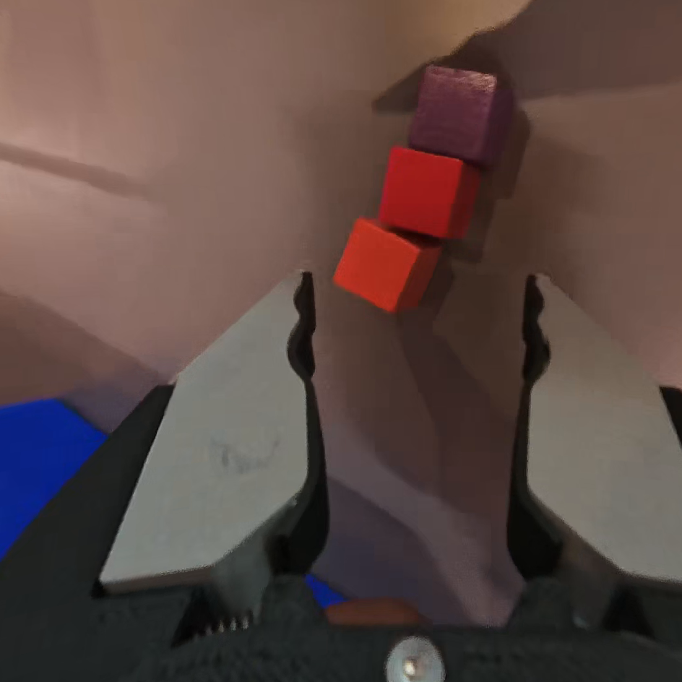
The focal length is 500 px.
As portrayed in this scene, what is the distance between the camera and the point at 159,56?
0.230 m

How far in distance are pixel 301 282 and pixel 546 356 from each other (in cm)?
6.2

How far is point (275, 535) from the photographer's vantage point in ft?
0.232

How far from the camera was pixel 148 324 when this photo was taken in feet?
0.876

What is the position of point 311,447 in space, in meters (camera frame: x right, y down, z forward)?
(-0.004, 0.016, 0.081)

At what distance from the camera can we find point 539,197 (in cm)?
16.0

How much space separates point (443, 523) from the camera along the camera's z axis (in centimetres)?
20.5

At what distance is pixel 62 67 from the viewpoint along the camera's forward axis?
0.853 feet

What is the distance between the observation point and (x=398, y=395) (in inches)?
8.02

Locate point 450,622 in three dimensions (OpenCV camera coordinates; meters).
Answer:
(0.049, 0.119, 0.212)

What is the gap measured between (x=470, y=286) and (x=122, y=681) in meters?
0.152

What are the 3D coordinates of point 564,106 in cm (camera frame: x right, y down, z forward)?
(7.4, -7.7, 15.1)

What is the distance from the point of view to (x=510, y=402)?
18.0cm

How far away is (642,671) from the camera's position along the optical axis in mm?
47
